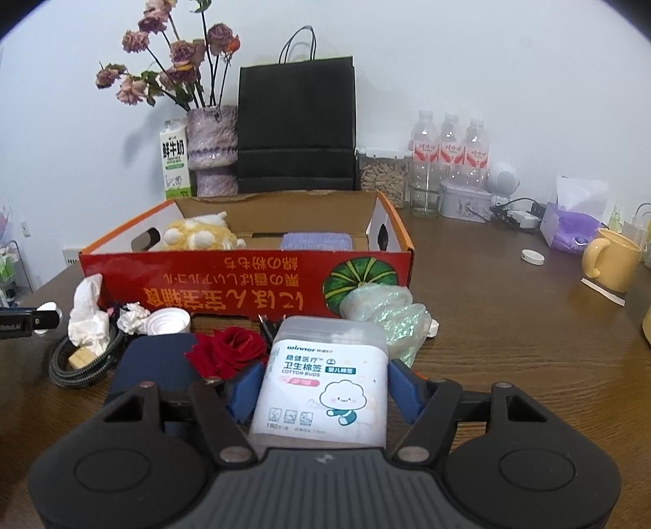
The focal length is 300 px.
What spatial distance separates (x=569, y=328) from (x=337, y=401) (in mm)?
293

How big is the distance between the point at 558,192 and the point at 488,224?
0.173 m

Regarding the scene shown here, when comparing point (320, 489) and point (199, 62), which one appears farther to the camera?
point (199, 62)

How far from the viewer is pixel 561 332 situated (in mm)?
241

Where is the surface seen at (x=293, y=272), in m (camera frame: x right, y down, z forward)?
(-0.025, -0.017, 0.230)

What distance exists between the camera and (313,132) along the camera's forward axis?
21.80 inches

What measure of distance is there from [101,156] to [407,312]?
108.7 cm

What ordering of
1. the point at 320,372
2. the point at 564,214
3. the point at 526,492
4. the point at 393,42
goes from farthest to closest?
the point at 393,42, the point at 564,214, the point at 320,372, the point at 526,492

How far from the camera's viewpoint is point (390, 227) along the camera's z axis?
11.99 inches

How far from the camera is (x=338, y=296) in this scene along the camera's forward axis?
0.787 feet

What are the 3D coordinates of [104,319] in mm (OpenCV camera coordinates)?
(-198, 23, 217)

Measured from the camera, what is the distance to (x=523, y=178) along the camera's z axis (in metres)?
0.611

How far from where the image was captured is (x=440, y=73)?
52.7 cm

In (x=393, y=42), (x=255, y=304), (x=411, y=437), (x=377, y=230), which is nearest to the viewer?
(x=411, y=437)

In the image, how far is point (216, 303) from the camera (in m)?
0.252

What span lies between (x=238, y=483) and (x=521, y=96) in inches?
33.51

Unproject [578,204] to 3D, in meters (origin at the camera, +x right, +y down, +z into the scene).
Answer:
(0.496, -0.176, 0.422)

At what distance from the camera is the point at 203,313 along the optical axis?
261mm

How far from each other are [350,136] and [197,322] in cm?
47.0

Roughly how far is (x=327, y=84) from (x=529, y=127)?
19.85 inches

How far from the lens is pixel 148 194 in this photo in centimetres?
78.7

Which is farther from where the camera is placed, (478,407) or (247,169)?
(247,169)

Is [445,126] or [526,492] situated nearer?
[526,492]
